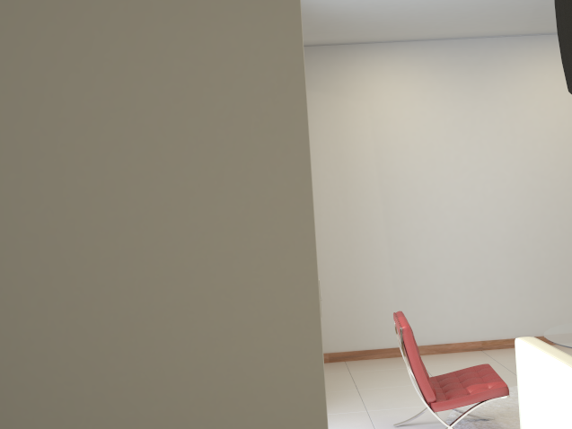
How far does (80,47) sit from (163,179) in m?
0.41

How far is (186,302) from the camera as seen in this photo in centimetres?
214

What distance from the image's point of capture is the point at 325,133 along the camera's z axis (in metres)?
7.96

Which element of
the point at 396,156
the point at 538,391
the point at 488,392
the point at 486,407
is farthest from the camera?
the point at 396,156

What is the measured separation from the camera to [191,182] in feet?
7.01

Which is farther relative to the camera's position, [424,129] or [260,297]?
[424,129]

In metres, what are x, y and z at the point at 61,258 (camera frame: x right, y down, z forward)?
(-0.59, 0.11, 2.14)

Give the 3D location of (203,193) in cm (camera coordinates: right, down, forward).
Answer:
(-22, -6, 214)

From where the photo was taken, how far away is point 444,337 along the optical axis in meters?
8.01

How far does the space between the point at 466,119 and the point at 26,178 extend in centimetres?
643

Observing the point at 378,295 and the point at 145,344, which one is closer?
the point at 145,344

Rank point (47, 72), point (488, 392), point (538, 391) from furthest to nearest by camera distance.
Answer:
1. point (488, 392)
2. point (538, 391)
3. point (47, 72)

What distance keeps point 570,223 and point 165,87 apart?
6.73 meters

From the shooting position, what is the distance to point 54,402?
2141mm

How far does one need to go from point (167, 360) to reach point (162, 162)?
525mm

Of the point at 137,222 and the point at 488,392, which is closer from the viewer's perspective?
the point at 137,222

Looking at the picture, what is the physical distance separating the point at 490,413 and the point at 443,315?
2352 millimetres

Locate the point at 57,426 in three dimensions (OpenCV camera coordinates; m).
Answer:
(-0.60, 0.56, 2.14)

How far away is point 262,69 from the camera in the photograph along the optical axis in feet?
7.01

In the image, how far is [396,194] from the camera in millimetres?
7982

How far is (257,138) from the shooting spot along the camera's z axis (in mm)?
2139

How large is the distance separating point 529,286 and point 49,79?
22.1ft

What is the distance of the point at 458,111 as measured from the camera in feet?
26.2
